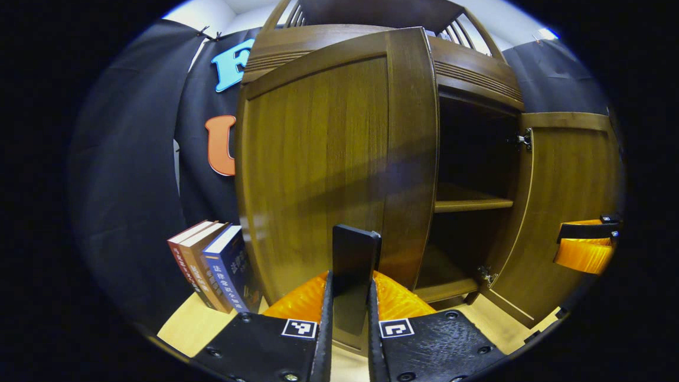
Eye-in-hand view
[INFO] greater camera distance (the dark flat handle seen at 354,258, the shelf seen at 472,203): shelf
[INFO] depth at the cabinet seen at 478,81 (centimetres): 21
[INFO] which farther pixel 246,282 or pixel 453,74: pixel 246,282
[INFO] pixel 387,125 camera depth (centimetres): 13
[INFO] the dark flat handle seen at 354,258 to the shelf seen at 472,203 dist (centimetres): 28
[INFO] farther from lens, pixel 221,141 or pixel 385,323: pixel 221,141
